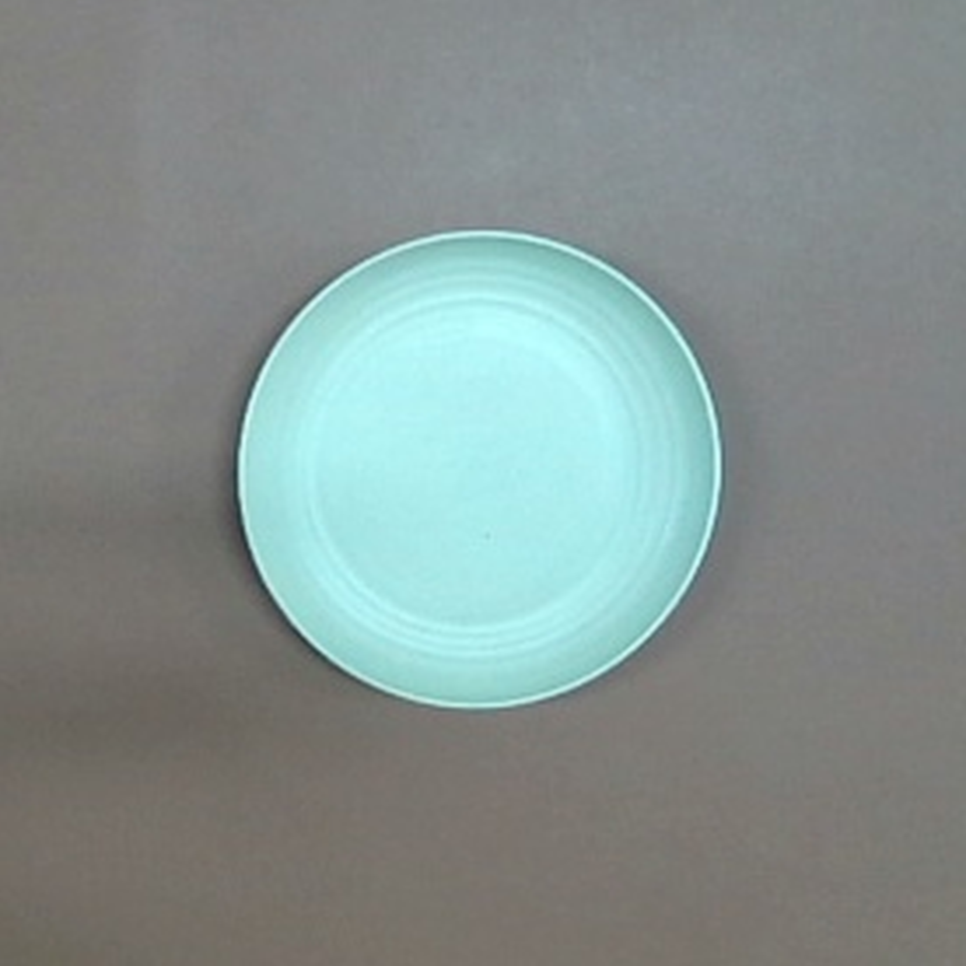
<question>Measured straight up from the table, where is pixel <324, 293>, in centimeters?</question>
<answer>1.8 cm</answer>
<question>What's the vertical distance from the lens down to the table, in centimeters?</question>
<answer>65.3 cm</answer>
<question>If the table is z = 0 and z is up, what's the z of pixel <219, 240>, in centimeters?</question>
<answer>0.0 cm</answer>
